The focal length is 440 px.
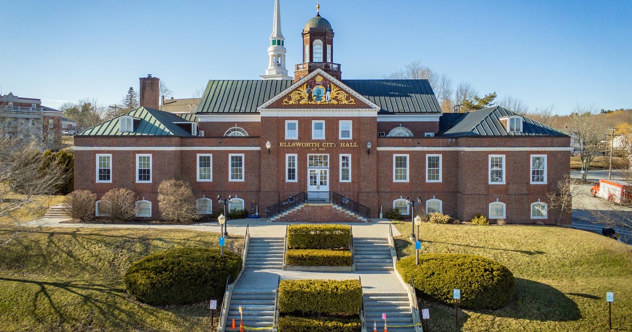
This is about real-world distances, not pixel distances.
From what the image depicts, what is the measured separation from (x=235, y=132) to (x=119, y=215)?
10.7 m

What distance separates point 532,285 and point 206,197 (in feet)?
69.9

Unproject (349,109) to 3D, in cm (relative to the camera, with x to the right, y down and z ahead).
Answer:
(231, -387, 3048)

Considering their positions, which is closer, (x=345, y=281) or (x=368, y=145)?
(x=345, y=281)

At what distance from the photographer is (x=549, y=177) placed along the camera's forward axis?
2959 centimetres

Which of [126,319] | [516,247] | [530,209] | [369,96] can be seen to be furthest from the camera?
[369,96]

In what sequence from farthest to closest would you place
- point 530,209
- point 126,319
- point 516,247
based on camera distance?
point 530,209, point 516,247, point 126,319

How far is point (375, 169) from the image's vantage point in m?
30.8

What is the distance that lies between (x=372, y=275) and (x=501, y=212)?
13639 millimetres

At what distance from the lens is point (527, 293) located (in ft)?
60.8

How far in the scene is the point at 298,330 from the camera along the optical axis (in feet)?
51.9

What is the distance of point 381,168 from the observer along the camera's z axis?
31.2 m

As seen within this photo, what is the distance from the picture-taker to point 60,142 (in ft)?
190

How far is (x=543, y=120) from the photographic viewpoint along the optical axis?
75.8 meters

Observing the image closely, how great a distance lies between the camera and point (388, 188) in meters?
31.1

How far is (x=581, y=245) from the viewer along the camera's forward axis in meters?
23.0

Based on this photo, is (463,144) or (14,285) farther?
(463,144)

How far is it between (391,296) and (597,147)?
2408 inches

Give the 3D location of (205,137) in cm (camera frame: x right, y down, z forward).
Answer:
(-787, -204, 3139)

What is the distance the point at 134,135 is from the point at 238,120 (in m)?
7.80

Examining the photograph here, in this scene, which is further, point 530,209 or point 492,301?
point 530,209

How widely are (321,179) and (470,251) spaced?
11907mm

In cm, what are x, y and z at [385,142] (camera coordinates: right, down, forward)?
(492, -169, 3119)
